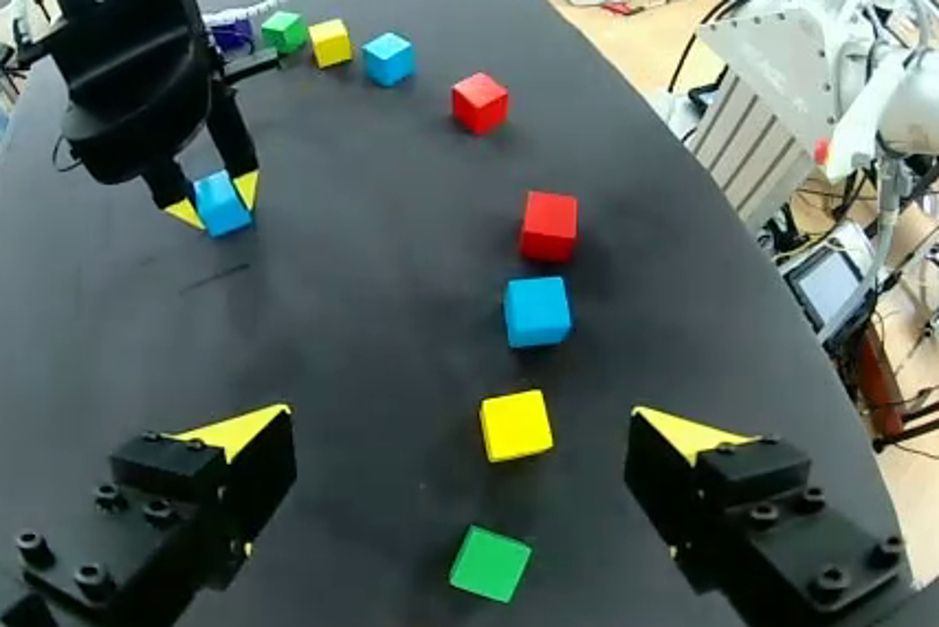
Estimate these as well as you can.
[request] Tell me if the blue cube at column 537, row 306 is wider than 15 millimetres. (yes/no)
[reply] yes
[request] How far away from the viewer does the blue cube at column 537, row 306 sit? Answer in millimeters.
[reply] 244 millimetres or so.
